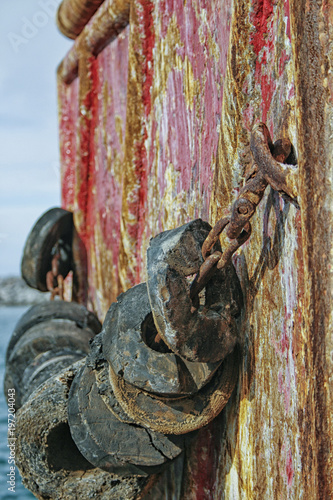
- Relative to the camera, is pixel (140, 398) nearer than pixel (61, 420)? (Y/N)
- Y
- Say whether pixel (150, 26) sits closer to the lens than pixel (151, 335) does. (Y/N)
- N
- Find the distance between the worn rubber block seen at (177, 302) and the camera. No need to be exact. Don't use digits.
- four feet
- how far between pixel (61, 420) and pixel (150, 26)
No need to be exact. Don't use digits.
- three feet
